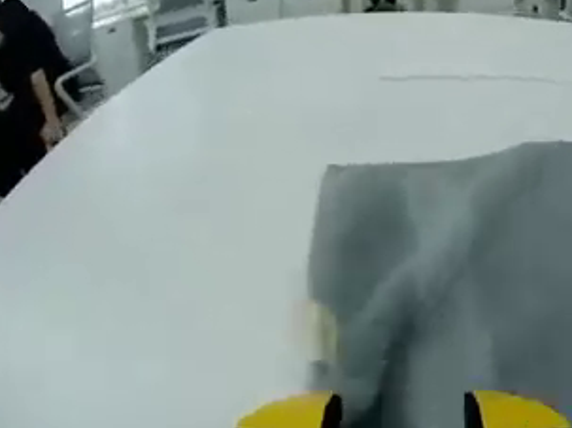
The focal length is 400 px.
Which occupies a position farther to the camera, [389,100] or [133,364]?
[389,100]

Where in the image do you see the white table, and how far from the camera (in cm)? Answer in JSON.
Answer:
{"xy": [151, 240], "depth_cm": 30.2}

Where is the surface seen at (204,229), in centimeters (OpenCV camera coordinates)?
(-6.2, 1.1, 30.1)

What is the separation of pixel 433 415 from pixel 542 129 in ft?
1.113

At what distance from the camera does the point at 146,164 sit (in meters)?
0.415

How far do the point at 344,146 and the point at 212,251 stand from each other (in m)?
0.168

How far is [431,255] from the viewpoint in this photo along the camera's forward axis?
232 mm

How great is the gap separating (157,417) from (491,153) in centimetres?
33.1

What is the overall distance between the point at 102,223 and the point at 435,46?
62.8 cm

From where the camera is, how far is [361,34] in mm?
788

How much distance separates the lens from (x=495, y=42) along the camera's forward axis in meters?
0.673

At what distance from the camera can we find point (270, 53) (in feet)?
2.392

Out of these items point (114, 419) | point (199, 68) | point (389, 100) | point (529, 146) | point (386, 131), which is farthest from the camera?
point (199, 68)

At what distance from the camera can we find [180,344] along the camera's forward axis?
8.54 inches

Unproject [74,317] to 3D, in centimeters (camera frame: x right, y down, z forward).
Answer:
(-15.4, 6.9, 24.8)

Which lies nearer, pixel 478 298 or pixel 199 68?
pixel 478 298

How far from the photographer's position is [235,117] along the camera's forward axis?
475mm

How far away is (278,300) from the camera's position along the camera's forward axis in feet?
0.761
